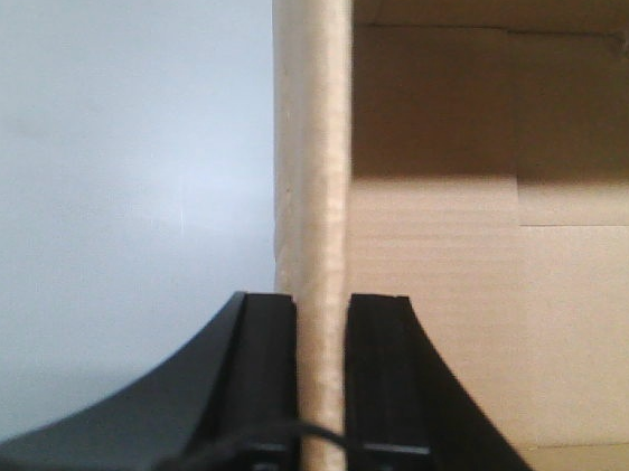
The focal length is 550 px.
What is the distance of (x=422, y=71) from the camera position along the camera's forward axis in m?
0.32

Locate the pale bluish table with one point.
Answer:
(109,192)

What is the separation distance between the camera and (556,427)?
1.052ft

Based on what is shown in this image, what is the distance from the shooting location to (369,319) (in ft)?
0.34

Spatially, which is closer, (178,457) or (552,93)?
(178,457)

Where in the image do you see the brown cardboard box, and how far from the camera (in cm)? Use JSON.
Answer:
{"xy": [501, 282], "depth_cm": 32.4}

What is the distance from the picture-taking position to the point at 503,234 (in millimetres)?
330

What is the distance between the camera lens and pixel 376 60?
317mm

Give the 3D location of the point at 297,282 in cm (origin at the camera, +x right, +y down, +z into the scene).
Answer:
(-0.4, 1.0, 11.6)

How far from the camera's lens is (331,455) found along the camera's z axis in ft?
0.29

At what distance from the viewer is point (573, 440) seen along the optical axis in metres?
0.32

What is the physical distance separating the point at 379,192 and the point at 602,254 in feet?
0.45

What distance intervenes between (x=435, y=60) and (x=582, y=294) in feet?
0.53

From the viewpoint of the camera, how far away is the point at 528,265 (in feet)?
1.07

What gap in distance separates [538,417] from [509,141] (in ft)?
0.53

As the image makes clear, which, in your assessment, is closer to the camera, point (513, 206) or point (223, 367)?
point (223, 367)

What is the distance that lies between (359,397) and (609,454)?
11.74 inches

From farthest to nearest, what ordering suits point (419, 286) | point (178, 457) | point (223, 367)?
1. point (419, 286)
2. point (223, 367)
3. point (178, 457)

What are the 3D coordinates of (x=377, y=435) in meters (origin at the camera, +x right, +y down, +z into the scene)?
(0.008, 0.027, 0.075)
